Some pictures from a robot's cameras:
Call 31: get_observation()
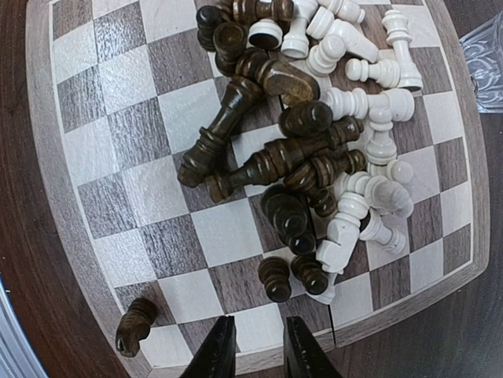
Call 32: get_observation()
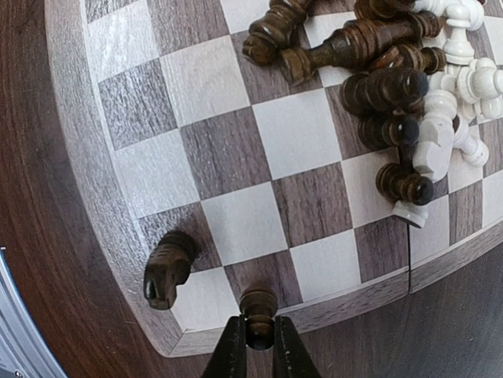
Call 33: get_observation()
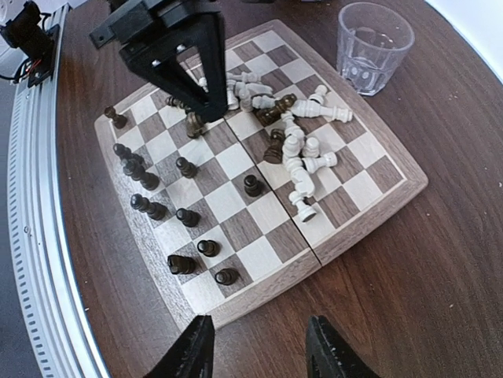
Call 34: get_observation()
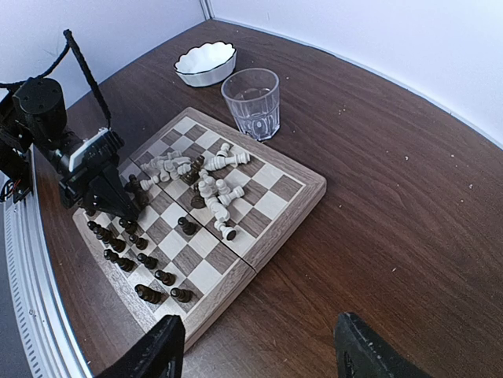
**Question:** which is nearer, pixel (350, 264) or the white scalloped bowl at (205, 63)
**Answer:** Pixel (350, 264)

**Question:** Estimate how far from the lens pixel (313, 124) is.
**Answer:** 42.1 centimetres

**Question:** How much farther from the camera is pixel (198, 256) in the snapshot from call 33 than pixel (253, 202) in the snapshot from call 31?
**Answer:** 10.4 centimetres

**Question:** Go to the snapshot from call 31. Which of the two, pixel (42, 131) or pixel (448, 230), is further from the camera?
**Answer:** Pixel (448, 230)

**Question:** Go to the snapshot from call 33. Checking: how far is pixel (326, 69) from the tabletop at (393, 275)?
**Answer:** 24.1 centimetres

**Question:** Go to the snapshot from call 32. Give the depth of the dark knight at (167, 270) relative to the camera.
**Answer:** 7.9 centimetres

